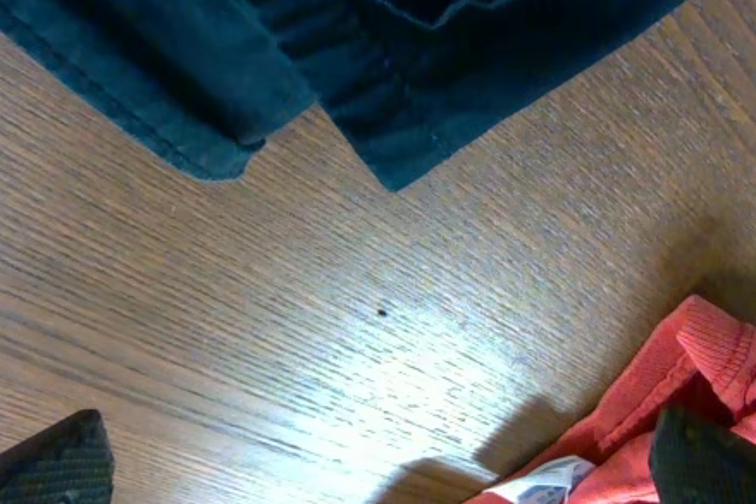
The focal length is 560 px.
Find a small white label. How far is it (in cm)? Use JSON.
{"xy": [534, 491], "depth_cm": 20.3}
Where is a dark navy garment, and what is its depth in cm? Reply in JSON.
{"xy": [209, 30], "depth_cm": 9.0}
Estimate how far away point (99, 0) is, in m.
0.08
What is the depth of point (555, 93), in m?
0.14
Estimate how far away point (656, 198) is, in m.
0.16
